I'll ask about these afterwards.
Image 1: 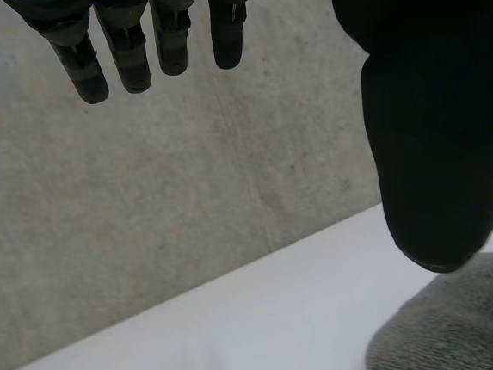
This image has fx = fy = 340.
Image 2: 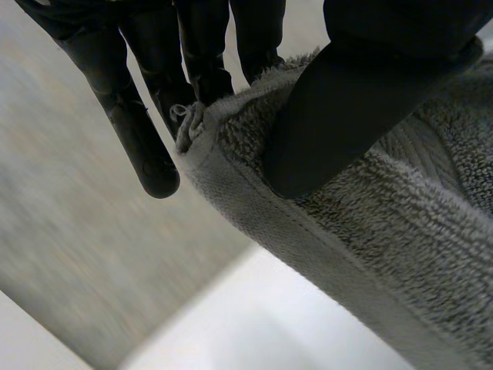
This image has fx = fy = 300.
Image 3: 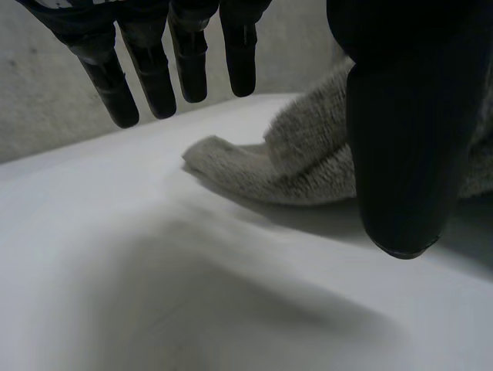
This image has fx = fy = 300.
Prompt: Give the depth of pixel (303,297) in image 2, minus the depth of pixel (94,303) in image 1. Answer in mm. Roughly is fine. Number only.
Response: -169

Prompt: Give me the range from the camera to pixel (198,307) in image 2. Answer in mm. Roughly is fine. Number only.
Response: 577

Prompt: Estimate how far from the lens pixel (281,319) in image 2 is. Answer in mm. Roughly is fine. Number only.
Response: 417

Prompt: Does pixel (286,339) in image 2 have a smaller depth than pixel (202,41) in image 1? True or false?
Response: True

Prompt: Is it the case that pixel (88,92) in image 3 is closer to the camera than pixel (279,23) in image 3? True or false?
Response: True

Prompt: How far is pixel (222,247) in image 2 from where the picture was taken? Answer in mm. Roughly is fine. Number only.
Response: 620

